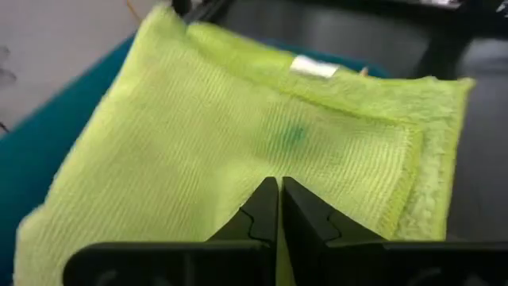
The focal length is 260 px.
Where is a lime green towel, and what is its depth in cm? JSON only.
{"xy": [210, 121], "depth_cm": 12.9}
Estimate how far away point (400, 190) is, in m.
0.106
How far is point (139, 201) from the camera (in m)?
0.101
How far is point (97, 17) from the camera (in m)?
2.115
